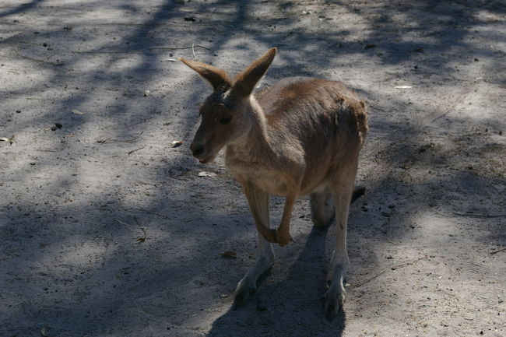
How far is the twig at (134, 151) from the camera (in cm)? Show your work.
Endpoints: (127, 154), (143, 146)
Real span ≈ 5.5 cm
Span in pixels = √((143 - 127)² + (154 - 146)²) = 18 px
Focal length ≈ 1150 px
Distance from the camera = focal length × real span / span in pixels = 1150 × 5.5 / 18 = 351.4 cm
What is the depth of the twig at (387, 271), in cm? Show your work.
Endpoints: (351, 286), (426, 255)
Real span ≈ 19.5 cm
Span in pixels = √((426 - 351)² + (286 - 255)²) = 81 px
Distance from the camera = focal length × real span / span in pixels = 1150 × 19.5 / 81 = 276.9 cm
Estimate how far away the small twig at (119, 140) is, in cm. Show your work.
Endpoints: (96, 142), (143, 133)
Real span ≈ 14.6 cm
Span in pixels = √((143 - 96)² + (142 - 133)²) = 48 px
Distance from the camera = focal length × real span / span in pixels = 1150 × 14.6 / 48 = 349.8 cm
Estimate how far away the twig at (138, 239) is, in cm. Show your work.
Endpoints: (115, 218), (141, 242)
Real span ≈ 9.1 cm
Span in pixels = √((141 - 115)² + (242 - 218)²) = 35 px
Distance from the camera = focal length × real span / span in pixels = 1150 × 9.1 / 35 = 299.0 cm
